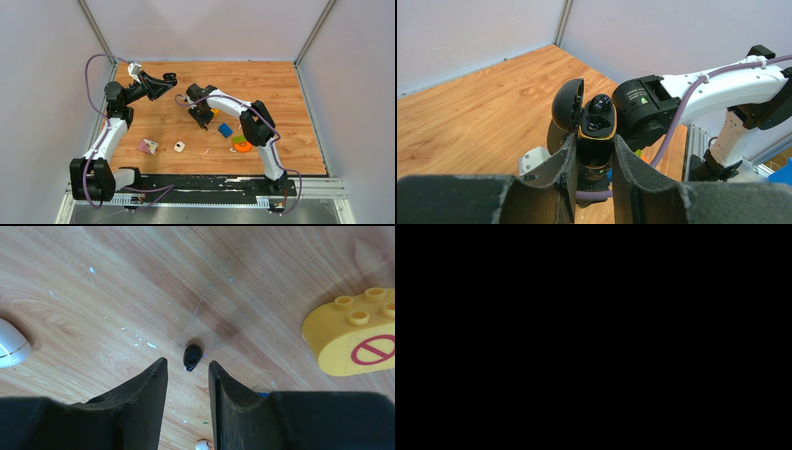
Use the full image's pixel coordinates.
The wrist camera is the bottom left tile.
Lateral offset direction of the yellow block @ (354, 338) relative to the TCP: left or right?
From what I can see, right.
